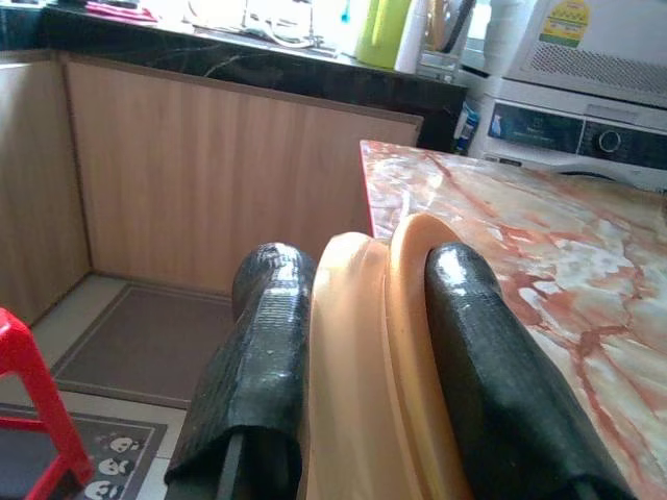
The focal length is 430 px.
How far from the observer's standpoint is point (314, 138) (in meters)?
1.13

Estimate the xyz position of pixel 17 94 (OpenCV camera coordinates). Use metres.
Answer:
(-0.723, -0.350, 0.955)

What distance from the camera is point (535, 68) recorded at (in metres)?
0.93

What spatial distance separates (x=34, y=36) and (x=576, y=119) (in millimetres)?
1291

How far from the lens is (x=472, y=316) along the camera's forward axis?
2.75 inches

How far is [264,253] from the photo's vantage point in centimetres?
9.8

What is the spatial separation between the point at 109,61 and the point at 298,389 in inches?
49.26

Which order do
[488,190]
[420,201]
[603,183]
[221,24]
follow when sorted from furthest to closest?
[221,24] → [603,183] → [488,190] → [420,201]

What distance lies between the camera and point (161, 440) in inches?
37.10

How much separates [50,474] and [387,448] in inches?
36.92

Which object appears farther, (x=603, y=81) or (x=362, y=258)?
(x=603, y=81)

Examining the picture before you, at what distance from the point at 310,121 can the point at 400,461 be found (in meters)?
1.11

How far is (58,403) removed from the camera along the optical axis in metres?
0.77

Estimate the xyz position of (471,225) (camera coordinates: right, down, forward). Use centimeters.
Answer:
(16.3, -2.9, 51.9)

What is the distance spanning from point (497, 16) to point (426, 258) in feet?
3.75

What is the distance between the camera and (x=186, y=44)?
103.5cm

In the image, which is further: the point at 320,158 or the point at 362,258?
the point at 320,158

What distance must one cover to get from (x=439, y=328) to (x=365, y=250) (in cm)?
2.7

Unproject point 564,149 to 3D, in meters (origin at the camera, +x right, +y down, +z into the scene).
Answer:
(0.527, -0.233, 0.988)

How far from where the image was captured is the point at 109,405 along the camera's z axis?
987mm

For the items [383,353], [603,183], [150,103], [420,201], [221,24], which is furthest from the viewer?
[221,24]

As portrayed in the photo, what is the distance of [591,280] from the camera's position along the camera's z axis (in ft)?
1.44

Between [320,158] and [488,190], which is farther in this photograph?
[320,158]
